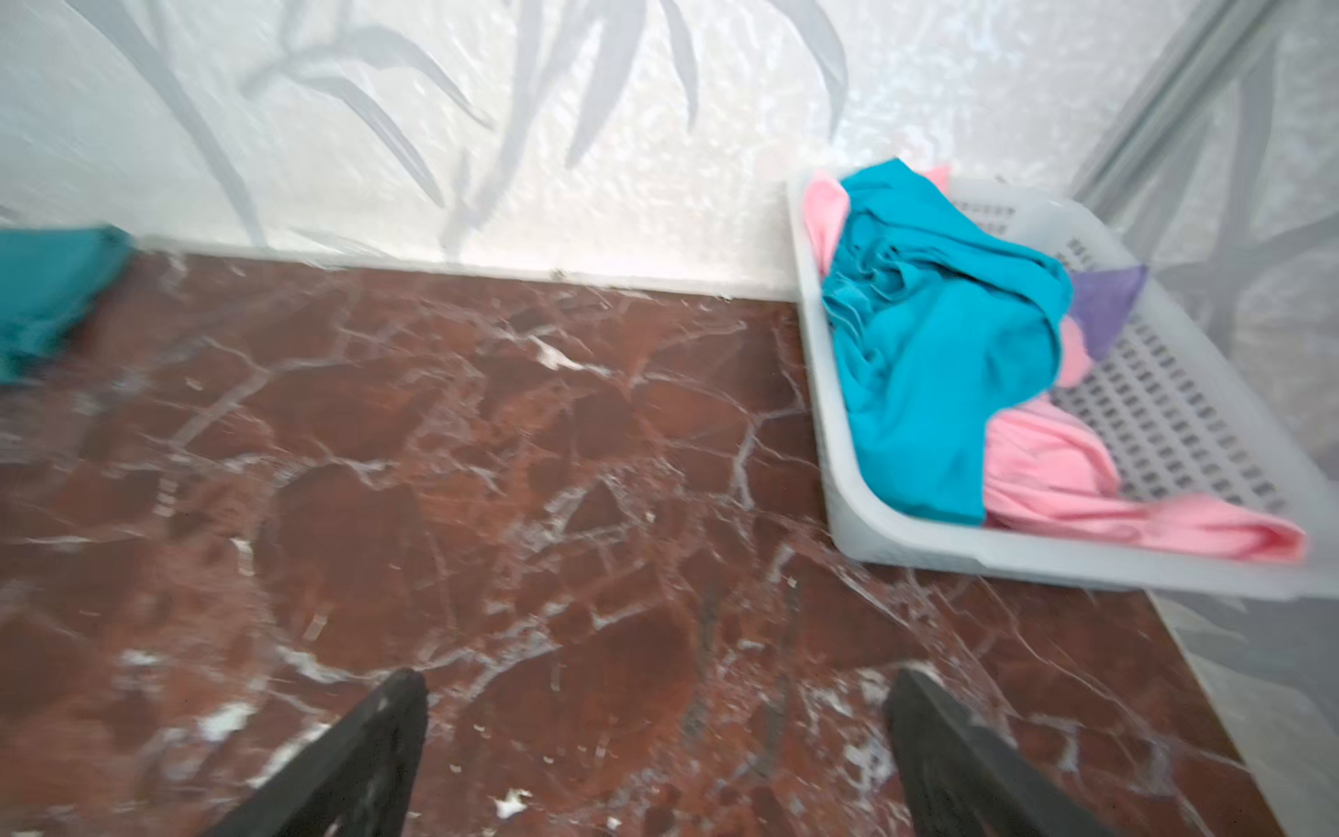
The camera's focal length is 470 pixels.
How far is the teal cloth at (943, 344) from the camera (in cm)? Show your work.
Actual size ≈ 14.8 cm
Edge pixels: (831, 324), (1058, 366)
Size in the image = √((1058 - 831)² + (366 - 324)²) = 231 px
Depth = focal length × actual size / size in the image = 470 × 14.8 / 231 = 30.1 cm
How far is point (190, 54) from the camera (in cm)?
38.8
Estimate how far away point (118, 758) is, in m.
0.233
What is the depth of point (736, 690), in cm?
27.0
